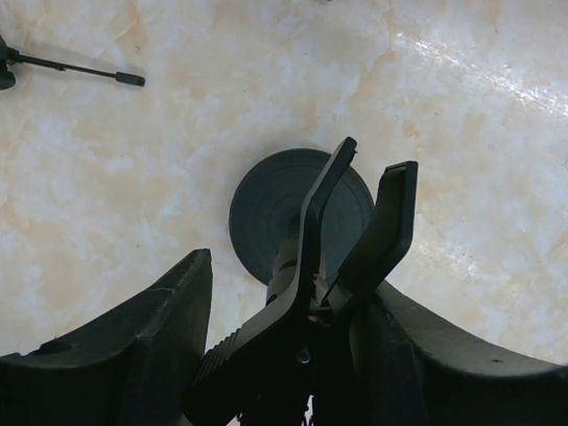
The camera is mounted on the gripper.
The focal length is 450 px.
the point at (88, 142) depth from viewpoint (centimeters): 38.2
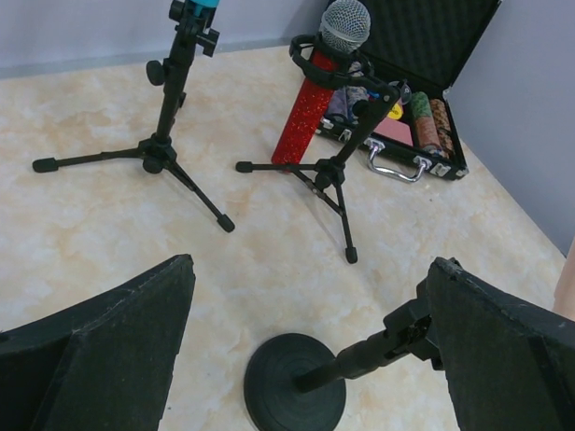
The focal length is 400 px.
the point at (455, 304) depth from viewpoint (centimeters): 11.8
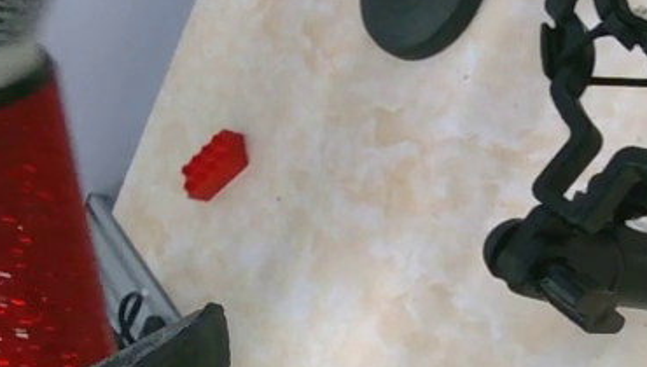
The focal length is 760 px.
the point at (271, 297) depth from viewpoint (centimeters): 58.7
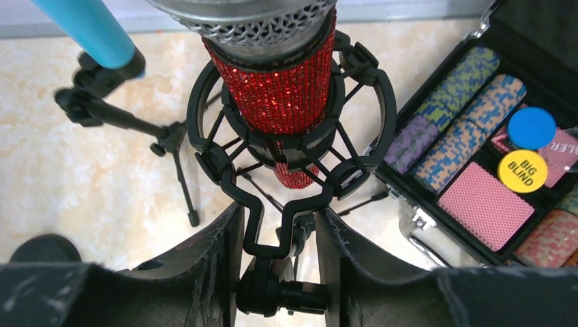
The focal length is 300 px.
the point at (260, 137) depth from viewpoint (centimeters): 13.4
